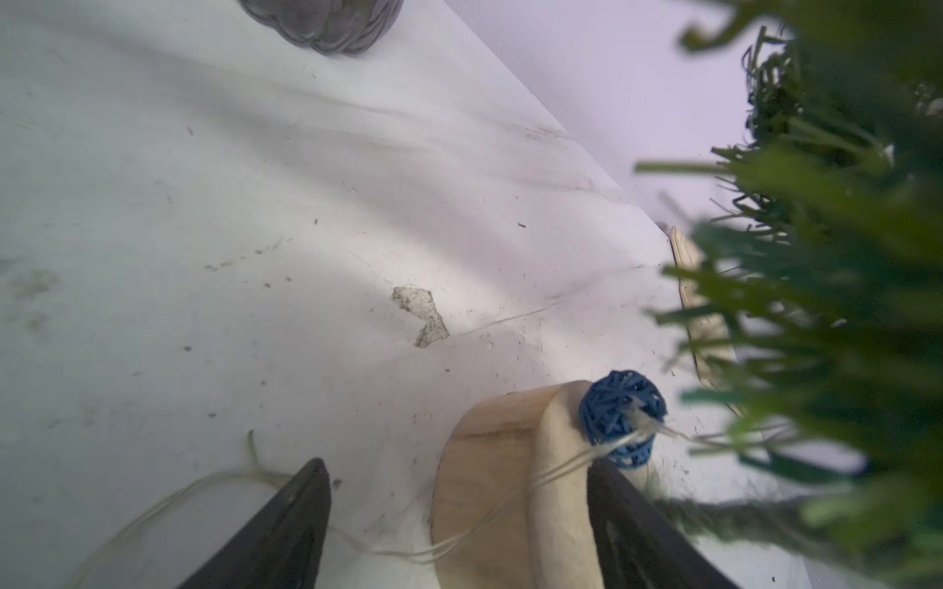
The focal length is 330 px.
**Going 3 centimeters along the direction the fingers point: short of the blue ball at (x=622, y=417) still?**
No.

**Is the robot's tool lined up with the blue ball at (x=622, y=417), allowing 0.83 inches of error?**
No.

